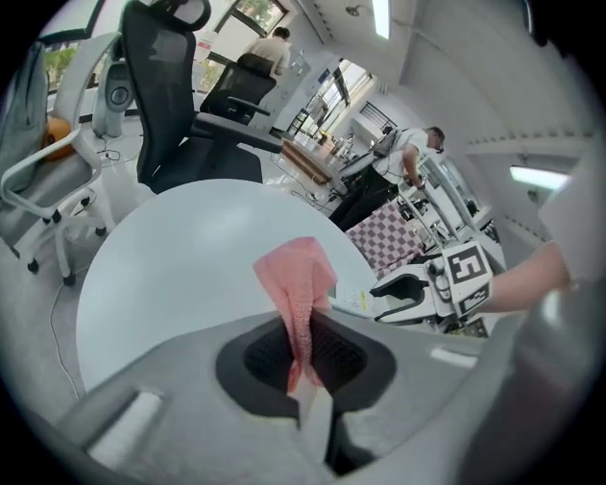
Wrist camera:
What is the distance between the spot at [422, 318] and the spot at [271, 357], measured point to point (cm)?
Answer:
22.9 centimeters.
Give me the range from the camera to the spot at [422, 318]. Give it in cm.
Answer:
17.3 centimeters.
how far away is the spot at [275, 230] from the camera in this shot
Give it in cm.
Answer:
23.7 centimeters.
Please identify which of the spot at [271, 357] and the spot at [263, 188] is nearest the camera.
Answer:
The spot at [271, 357].
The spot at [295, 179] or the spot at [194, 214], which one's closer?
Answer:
The spot at [194, 214].
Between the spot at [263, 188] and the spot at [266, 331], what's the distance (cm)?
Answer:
27.3 centimeters.
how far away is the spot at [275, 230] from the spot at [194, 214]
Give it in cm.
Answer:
12.2 centimeters.
